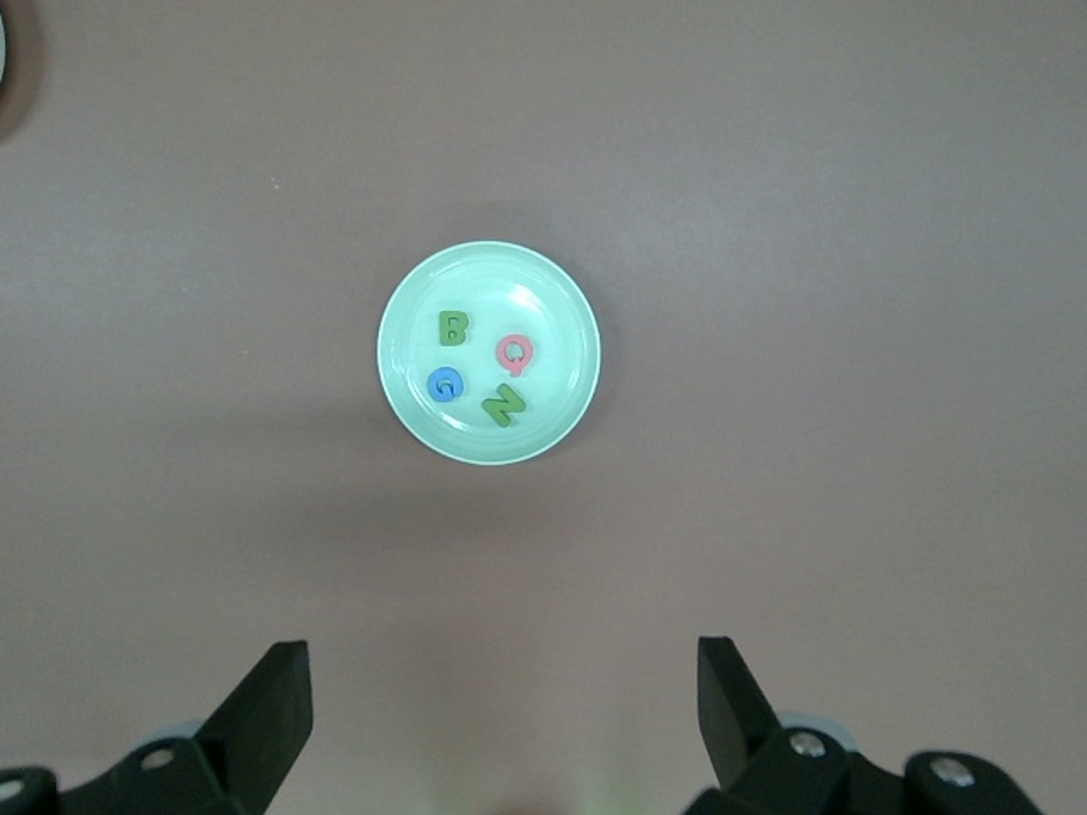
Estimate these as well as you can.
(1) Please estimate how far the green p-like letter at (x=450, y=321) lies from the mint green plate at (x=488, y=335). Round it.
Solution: About 4cm, straight-line.
